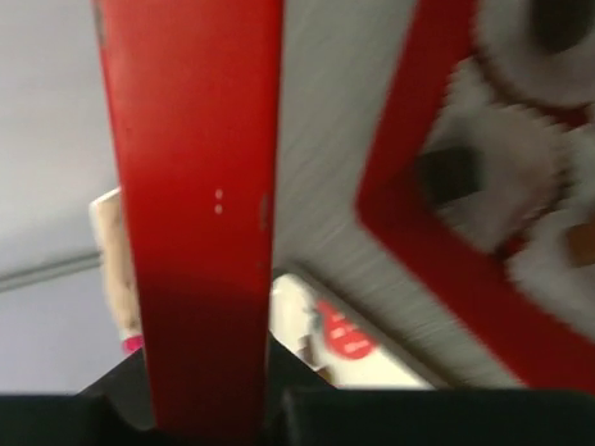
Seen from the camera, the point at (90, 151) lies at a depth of 638 mm.
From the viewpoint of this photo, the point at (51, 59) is 464 mm away.
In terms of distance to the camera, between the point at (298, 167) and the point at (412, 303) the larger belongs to the point at (298, 167).
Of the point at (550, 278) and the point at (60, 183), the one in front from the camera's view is the point at (550, 278).
